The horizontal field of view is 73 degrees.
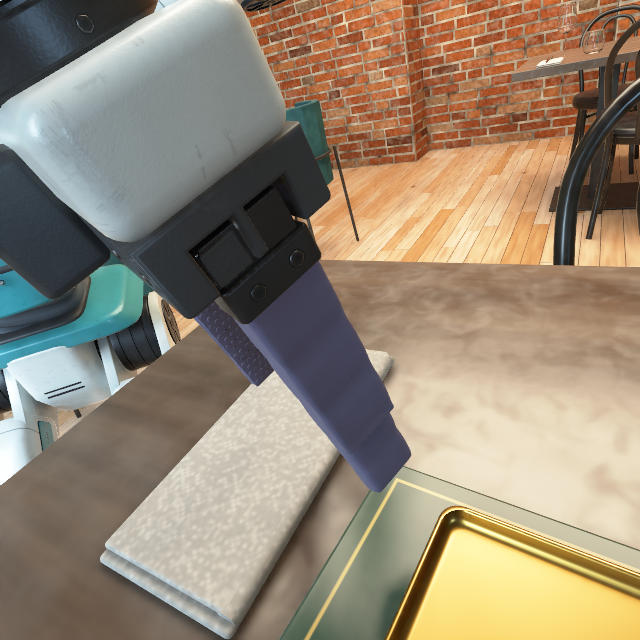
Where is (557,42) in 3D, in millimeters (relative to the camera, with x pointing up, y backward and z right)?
(2233, -3493, 1911)

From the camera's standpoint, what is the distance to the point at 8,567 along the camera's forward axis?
26.2 centimetres

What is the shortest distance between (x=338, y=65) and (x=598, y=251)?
3.08 m

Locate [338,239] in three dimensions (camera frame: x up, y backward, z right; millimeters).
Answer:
(515, -2776, 118)

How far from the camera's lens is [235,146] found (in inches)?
3.44

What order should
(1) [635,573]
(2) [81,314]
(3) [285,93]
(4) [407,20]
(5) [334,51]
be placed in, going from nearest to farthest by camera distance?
(1) [635,573] < (2) [81,314] < (4) [407,20] < (5) [334,51] < (3) [285,93]

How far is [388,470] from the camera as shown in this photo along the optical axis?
0.18 m

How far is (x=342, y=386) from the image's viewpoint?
0.14 meters

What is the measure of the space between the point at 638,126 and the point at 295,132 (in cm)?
225.6

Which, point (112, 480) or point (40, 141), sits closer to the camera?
point (40, 141)

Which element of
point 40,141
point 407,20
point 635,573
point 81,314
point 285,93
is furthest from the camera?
point 285,93

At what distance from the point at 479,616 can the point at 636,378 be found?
198mm

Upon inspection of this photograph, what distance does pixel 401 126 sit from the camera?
4.03 metres

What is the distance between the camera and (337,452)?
0.911ft

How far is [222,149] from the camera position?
86 mm

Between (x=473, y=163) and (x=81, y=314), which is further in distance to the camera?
(x=473, y=163)

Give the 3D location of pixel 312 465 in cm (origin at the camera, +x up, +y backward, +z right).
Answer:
(-8.9, -26.7, -0.5)

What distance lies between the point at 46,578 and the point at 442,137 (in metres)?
4.68

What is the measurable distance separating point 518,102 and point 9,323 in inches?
170.09

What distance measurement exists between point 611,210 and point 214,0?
9.099 feet

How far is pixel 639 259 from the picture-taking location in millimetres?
1832

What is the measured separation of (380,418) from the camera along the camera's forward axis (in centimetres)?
15.8
